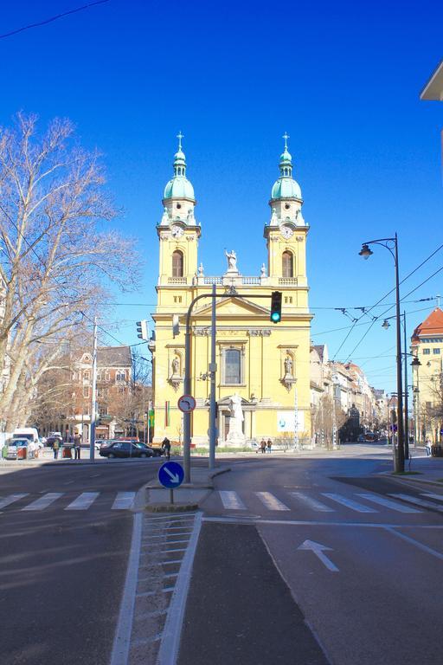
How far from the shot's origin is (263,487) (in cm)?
2336

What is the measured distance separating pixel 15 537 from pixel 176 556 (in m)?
3.40

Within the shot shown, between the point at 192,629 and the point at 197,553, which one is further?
the point at 197,553

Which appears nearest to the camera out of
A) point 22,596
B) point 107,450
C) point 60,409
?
point 22,596

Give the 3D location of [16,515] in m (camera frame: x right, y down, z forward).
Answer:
(-4.44, 3.96, 15.36)

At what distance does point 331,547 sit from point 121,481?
16.1 metres

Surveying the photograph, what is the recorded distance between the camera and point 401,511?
55.3ft

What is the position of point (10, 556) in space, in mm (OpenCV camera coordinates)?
(-3048, 3235, 10273)

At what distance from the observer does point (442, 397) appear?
196 feet

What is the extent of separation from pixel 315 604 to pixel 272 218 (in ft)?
244

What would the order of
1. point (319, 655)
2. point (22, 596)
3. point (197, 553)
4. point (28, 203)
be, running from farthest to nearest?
point (28, 203), point (197, 553), point (22, 596), point (319, 655)

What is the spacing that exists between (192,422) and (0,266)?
154ft

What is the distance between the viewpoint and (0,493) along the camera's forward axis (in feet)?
68.6

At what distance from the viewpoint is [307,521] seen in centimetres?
1442

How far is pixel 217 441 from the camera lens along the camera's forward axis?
7275cm

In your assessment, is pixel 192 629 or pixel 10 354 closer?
pixel 192 629

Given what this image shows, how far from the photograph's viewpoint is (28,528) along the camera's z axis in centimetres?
1318

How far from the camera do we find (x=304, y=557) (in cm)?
1022

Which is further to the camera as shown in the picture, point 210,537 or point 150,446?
point 150,446

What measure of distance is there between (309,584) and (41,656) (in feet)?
12.0

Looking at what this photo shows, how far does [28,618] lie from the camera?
22.4 feet

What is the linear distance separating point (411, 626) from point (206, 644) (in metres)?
1.96

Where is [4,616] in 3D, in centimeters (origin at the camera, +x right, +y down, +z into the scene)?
(-211, 276, 693)
